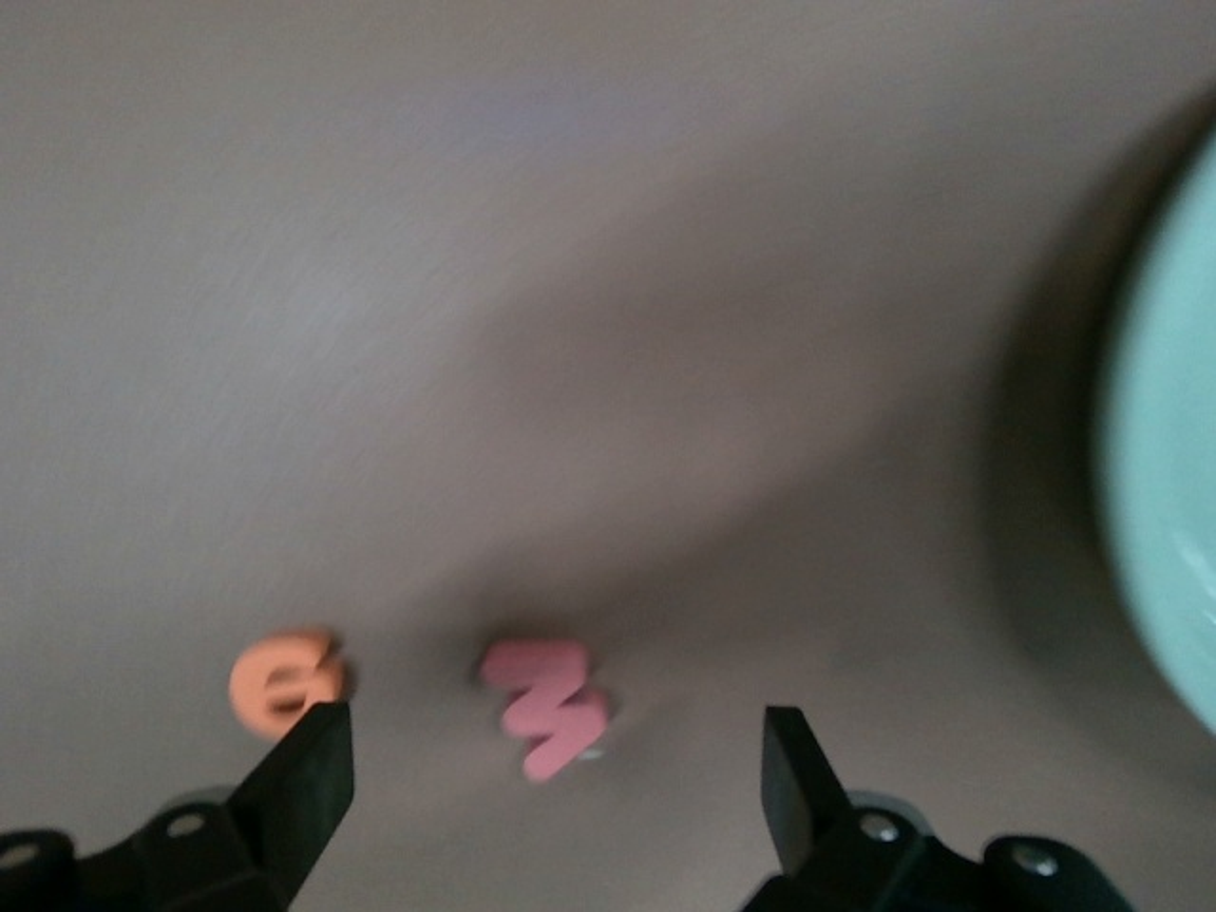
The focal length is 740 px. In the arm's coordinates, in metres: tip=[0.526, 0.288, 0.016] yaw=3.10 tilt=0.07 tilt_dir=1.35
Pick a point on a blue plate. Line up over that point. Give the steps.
Blue plate: at (1154, 441)
Where the gripper would land: (569, 687)
Error right in the image ≈ 0.127 m
Error up in the image ≈ 0.063 m
Image right, in the arm's axes = (cos(yaw), sin(yaw)) = (cos(3.10), sin(3.10)) = (-0.999, 0.042)
Image up, in the arm's axes = (-sin(yaw), cos(yaw)) = (-0.042, -0.999)
Move = error right × image right + error up × image up = 0.127 × (-0.999, 0.042) + 0.063 × (-0.042, -0.999) = (-0.130, -0.058) m
Target = tip + move = (0.526, 0.288) + (-0.130, -0.058) = (0.396, 0.230) m
Distance to move = √((-0.130)² + (-0.058)²) = 0.142 m
Already lined up (within 0.02 m)? 0.142 ≥ 0.02, so no
